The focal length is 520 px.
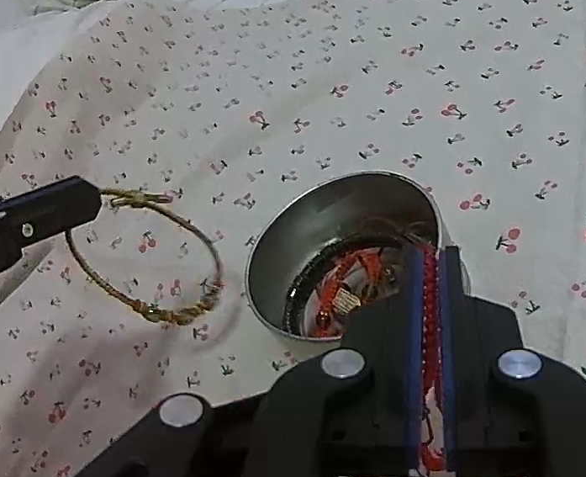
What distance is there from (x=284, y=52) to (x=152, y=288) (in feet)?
0.877

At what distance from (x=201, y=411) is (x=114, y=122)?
0.537m

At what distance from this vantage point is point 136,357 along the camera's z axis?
12.83 inches

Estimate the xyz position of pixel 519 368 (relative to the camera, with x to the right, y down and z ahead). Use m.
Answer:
(0.034, 0.022, 0.075)

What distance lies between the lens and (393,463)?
7.2 cm

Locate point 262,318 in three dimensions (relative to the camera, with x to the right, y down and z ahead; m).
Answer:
(-0.014, 0.035, 0.229)

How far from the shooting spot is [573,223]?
8.71 inches

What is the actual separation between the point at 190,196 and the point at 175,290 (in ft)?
0.279

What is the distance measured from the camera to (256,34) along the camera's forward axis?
0.570m

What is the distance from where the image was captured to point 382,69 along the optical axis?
1.301 feet

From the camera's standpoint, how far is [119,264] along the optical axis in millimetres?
397

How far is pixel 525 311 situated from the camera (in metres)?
0.211

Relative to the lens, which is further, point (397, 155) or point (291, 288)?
point (397, 155)

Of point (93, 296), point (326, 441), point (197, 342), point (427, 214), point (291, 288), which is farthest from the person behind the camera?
point (93, 296)

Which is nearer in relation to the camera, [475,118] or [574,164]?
[574,164]

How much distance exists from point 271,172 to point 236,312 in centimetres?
11.4

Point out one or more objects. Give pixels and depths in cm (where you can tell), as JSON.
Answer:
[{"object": "red bead string", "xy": [430, 314]}, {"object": "steel bowl", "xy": [345, 213], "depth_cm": 27.4}]

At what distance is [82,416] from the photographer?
0.302 metres
